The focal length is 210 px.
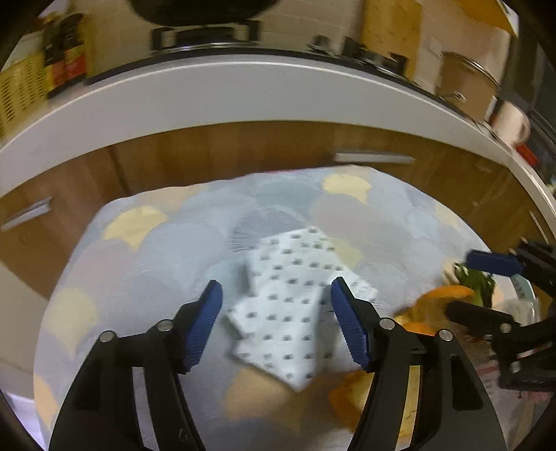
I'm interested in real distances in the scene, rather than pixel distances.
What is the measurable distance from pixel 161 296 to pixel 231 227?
69mm

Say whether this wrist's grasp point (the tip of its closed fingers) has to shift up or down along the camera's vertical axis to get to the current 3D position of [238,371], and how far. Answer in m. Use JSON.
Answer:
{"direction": "down", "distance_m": 0.044}

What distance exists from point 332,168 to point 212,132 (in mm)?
127

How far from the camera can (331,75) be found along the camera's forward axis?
0.456ft

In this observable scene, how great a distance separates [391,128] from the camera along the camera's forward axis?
20.2cm

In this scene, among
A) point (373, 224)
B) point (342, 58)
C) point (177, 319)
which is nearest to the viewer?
point (177, 319)

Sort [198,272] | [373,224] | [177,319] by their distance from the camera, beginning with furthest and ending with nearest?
[373,224] → [198,272] → [177,319]

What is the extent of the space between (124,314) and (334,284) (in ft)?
0.428

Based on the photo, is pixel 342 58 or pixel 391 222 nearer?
pixel 391 222

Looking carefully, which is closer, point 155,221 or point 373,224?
point 155,221

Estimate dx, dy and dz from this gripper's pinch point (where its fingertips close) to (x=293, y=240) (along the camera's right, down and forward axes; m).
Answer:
(0.011, -0.028, 0.012)

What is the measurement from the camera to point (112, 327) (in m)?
0.093

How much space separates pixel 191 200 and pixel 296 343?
130 mm

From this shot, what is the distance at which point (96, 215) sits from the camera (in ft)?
0.467

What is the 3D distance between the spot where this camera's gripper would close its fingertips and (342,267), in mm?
45

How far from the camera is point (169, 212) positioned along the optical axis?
151mm

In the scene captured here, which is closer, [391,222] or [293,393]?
[293,393]

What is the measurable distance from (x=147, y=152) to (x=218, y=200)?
8.5 centimetres

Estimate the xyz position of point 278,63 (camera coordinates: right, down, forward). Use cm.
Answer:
(0.0, -12.5, 12.5)

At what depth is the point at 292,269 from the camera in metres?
0.131

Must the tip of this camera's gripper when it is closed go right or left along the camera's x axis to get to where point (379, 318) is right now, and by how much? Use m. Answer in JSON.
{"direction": "right", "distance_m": 0.045}

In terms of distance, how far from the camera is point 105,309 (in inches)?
3.85

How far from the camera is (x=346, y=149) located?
9.01 inches

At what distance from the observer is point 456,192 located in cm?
43.3

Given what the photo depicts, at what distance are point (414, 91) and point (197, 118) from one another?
0.304m

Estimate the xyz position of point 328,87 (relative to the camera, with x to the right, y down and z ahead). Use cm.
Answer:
(4.3, -12.0, 14.9)

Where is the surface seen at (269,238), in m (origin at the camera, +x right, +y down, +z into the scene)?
(-0.005, 0.006, 0.141)
